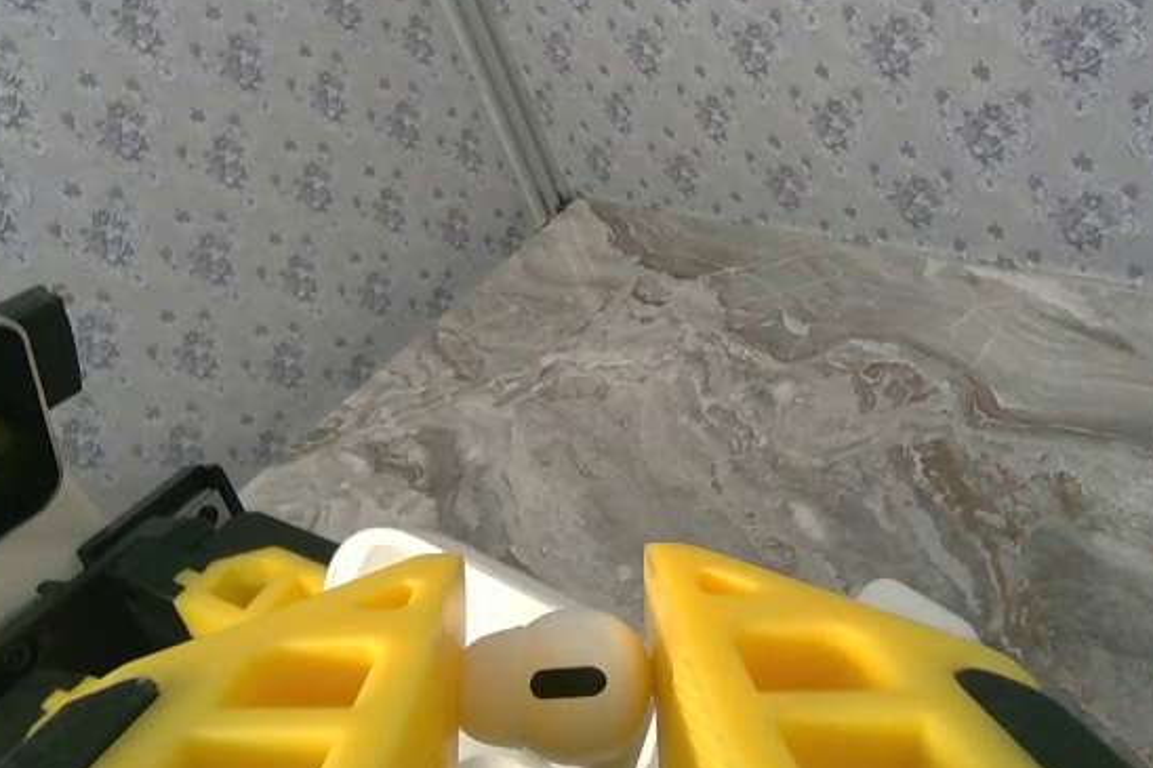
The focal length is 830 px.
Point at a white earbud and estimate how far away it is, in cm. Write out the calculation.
Location: (558, 684)
Endpoints: (463, 686), (651, 686)
Apparent size = 651 - 463 = 188 px
Physical size ≈ 1.9 cm
Depth = focal length × physical size / apparent size = 830 × 1.9 / 188 = 8.4 cm
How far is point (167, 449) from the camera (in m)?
0.725
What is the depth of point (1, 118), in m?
0.600
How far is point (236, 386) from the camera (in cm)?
75.8
